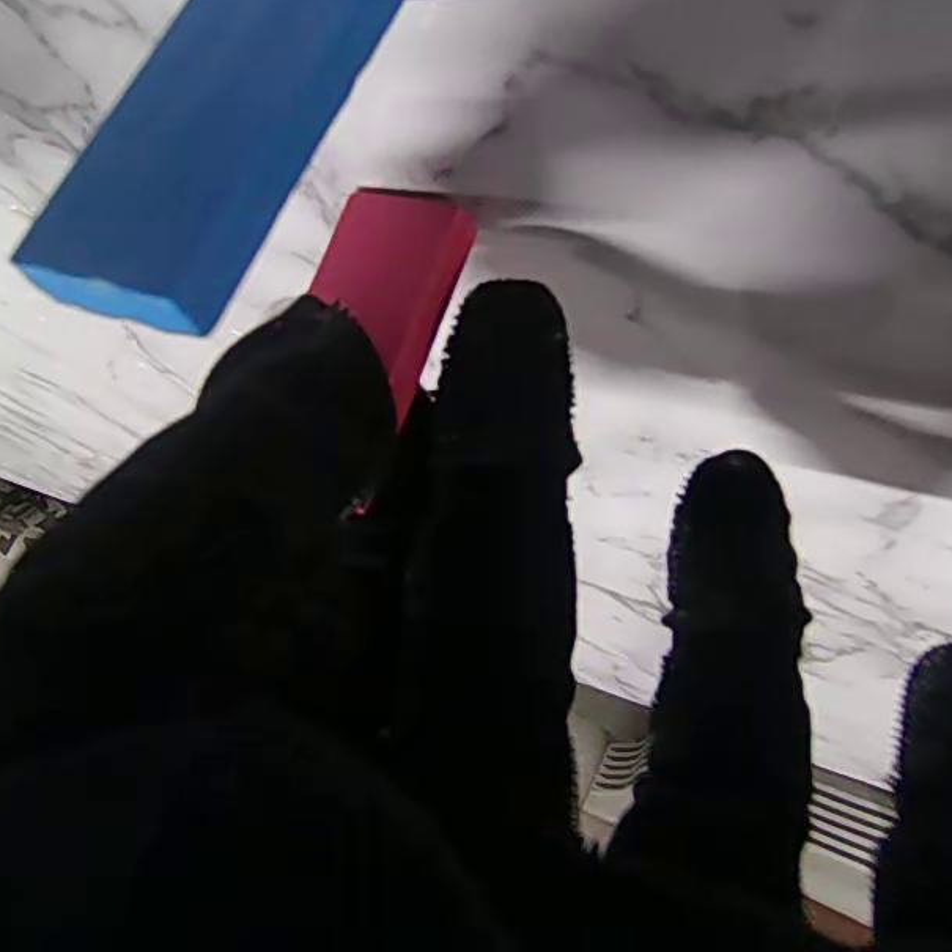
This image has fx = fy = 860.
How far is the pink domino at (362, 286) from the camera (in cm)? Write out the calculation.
True span ≈ 1.9 cm
Opposite edges: (317, 269), (442, 316)
Apparent span = sqrt((442 - 317)^2 + (316 - 269)^2) = 134 px
Depth = focal length * true span / apparent span = 860 * 1.9 / 134 = 12.2 cm
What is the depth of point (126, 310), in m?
0.076
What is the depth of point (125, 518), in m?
0.068
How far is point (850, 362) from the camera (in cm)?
11.7
